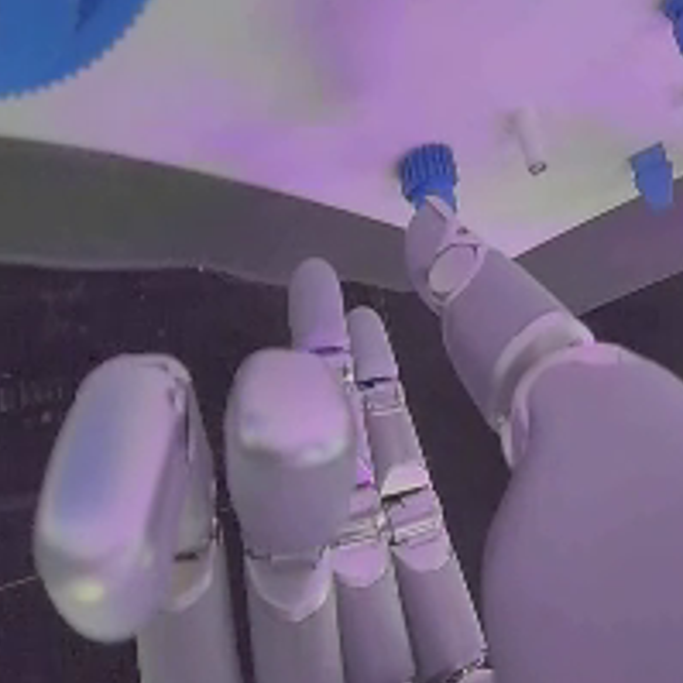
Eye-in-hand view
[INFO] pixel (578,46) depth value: 0.12 m
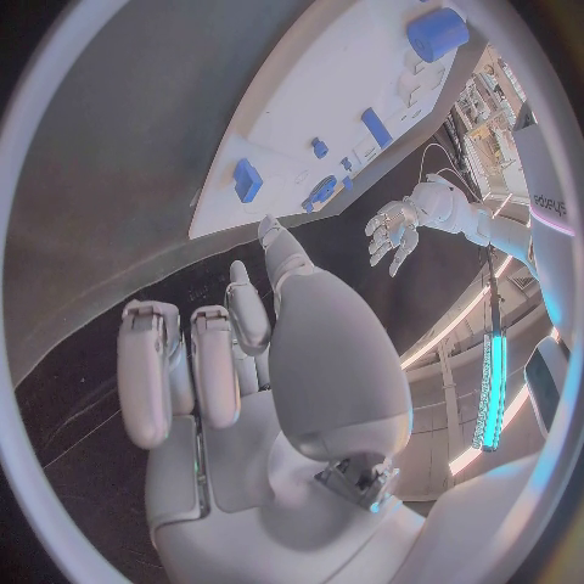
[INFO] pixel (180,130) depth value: 0.07 m
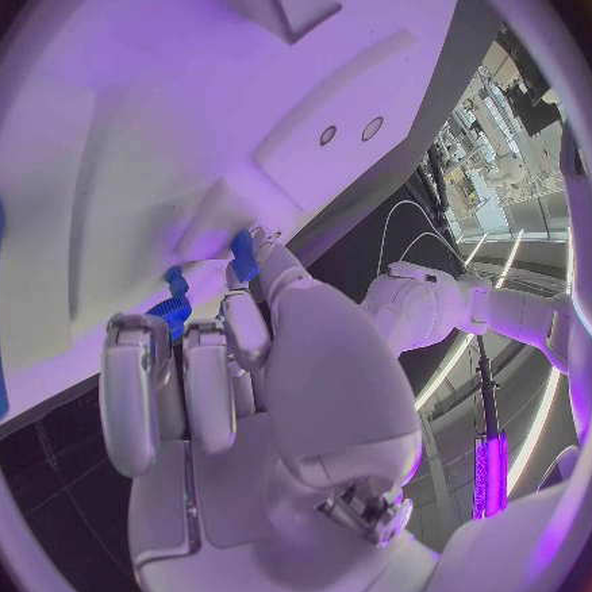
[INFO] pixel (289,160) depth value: 0.10 m
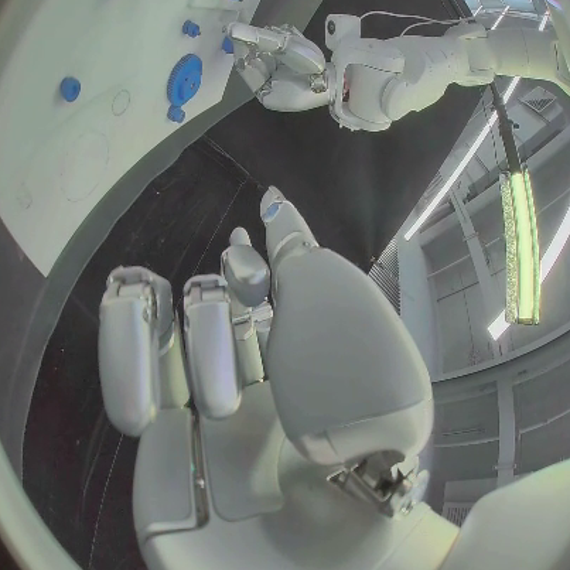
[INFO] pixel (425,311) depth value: 1.98 m
